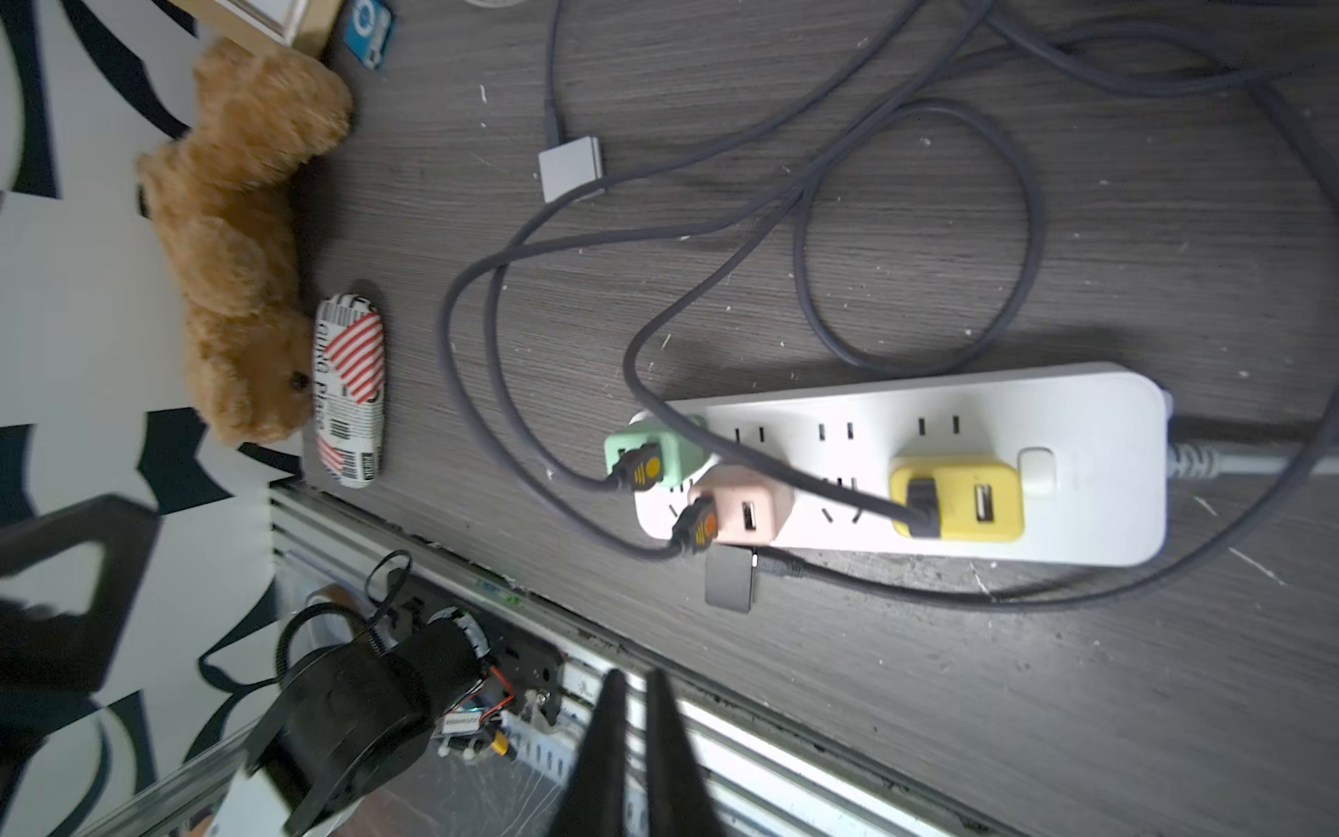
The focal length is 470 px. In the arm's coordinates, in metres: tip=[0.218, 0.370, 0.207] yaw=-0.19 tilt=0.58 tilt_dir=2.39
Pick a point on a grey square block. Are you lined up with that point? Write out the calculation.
Grey square block: pixel (570, 167)
Spot straight below the gripper: (786, 506)
Offset right in the picture ~ -0.147 m
Offset up in the picture ~ 0.159 m
Picture right, in the arm's axes = (cos(yaw), sin(yaw)) = (cos(-0.19), sin(-0.19)) = (0.982, -0.189)
Picture up, in the arm's axes = (-sin(yaw), cos(yaw)) = (0.189, 0.982)
Move = offset right * picture right + offset up * picture up = -0.147 * (0.982, -0.189) + 0.159 * (0.189, 0.982) = (-0.114, 0.184) m
Target = tip + move = (0.218, 0.370) + (-0.114, 0.184) = (0.104, 0.554) m
Distance to move = sqrt((-0.114)**2 + 0.184**2) = 0.216 m
Lined up (within 0.02 m)? 0.216 >= 0.02, so no
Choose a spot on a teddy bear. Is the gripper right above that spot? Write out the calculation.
Teddy bear: pixel (238, 238)
Spot straight below the gripper: (786, 506)
Offset right in the picture ~ -0.399 m
Offset up in the picture ~ 0.131 m
Picture right, in the arm's axes = (cos(yaw), sin(yaw)) = (cos(-0.19), sin(-0.19)) = (0.982, -0.189)
Picture up, in the arm's axes = (-sin(yaw), cos(yaw)) = (0.189, 0.982)
Move = offset right * picture right + offset up * picture up = -0.399 * (0.982, -0.189) + 0.131 * (0.189, 0.982) = (-0.367, 0.204) m
Target = tip + move = (0.218, 0.370) + (-0.367, 0.204) = (-0.149, 0.574) m
Distance to move = sqrt((-0.367)**2 + 0.204**2) = 0.420 m
Lined up (within 0.02 m)? 0.420 >= 0.02, so no
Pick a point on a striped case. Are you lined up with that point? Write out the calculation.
Striped case: pixel (351, 387)
Spot straight below the gripper: (786, 506)
Offset right in the picture ~ -0.372 m
Offset up in the picture ~ 0.024 m
Picture right, in the arm's axes = (cos(yaw), sin(yaw)) = (cos(-0.19), sin(-0.19)) = (0.982, -0.189)
Picture up, in the arm's axes = (-sin(yaw), cos(yaw)) = (0.189, 0.982)
Move = offset right * picture right + offset up * picture up = -0.372 * (0.982, -0.189) + 0.024 * (0.189, 0.982) = (-0.361, 0.094) m
Target = tip + move = (0.218, 0.370) + (-0.361, 0.094) = (-0.143, 0.464) m
Distance to move = sqrt((-0.361)**2 + 0.094**2) = 0.373 m
Lined up (within 0.02 m)? 0.373 >= 0.02, so no
